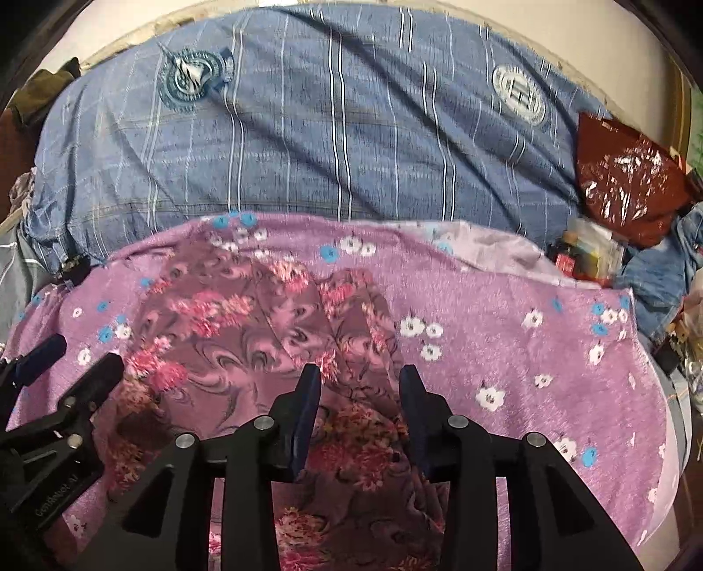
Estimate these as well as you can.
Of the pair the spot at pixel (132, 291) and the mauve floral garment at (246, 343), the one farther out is the spot at pixel (132, 291).
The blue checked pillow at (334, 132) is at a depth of 12 inches.
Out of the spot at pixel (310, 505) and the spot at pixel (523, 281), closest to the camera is the spot at pixel (310, 505).
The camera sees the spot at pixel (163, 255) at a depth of 13 inches.
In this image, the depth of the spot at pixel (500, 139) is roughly 13 inches.
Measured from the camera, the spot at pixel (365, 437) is 5 inches away.
